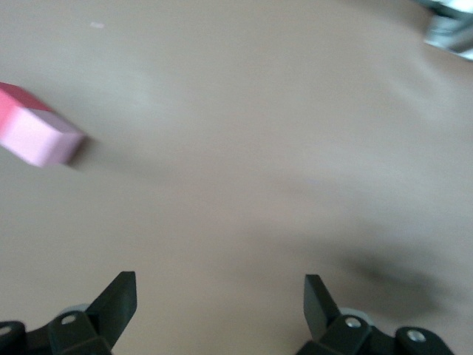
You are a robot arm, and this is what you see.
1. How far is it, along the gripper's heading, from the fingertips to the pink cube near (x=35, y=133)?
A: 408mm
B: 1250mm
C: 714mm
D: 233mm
D
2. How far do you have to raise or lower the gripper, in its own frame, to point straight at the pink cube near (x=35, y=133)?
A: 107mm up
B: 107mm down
A
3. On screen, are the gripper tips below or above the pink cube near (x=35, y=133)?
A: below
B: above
A
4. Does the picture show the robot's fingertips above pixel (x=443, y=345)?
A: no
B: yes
B
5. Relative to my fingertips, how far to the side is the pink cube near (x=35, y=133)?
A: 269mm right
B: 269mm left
B
